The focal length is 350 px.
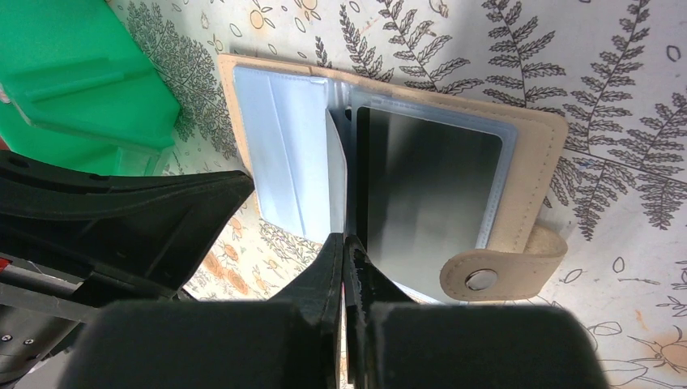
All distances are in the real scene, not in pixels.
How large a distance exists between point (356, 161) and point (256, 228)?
122 millimetres

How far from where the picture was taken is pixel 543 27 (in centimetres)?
9.7

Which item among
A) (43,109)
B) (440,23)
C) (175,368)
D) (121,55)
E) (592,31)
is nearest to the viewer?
(175,368)

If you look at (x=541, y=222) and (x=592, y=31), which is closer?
(x=592, y=31)

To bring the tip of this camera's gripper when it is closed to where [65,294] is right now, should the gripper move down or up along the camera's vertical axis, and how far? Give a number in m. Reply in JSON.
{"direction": "down", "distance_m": 0.026}

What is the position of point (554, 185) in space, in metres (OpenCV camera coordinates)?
(0.069, -0.004, 0.115)

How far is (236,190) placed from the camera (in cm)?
21.4

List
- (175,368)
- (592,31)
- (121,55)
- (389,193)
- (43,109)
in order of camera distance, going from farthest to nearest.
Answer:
(121,55) > (43,109) > (389,193) > (592,31) > (175,368)

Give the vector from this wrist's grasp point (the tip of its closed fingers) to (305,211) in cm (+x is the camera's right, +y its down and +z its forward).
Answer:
(-2.3, -1.1, 5.2)

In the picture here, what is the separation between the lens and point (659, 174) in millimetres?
97

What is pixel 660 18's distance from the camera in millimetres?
83

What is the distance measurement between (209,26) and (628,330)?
0.743 feet

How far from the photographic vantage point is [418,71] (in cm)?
12.5

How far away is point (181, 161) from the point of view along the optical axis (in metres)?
0.278

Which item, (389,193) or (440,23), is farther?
(389,193)

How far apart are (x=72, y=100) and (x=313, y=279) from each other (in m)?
0.187

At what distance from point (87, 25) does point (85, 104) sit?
60mm

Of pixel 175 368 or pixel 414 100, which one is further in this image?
pixel 414 100

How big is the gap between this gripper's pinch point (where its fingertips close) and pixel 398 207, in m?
0.030

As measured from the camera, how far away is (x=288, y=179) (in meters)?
0.195

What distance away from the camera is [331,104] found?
0.506 ft

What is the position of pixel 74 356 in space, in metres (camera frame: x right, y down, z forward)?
(-0.024, 0.014, 0.031)

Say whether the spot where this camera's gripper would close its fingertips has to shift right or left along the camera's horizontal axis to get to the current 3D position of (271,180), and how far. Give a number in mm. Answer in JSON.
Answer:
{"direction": "left", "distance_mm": 43}

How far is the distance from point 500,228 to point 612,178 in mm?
40

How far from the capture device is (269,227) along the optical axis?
242 millimetres

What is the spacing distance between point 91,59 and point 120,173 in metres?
0.076

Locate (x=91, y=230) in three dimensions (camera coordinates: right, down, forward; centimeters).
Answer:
(-12.5, 1.6, 17.0)
